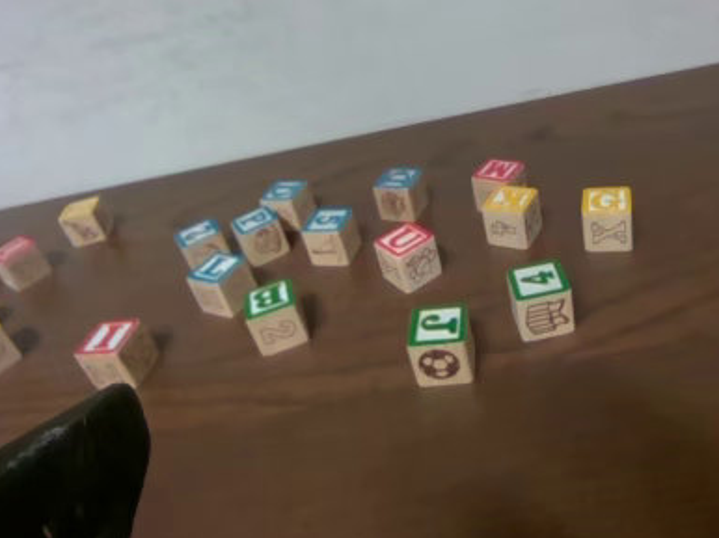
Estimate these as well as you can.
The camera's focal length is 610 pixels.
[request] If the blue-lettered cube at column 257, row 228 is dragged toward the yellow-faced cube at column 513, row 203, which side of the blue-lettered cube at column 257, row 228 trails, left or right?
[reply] left
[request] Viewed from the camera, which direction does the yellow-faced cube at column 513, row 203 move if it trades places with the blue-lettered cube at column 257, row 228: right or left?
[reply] left
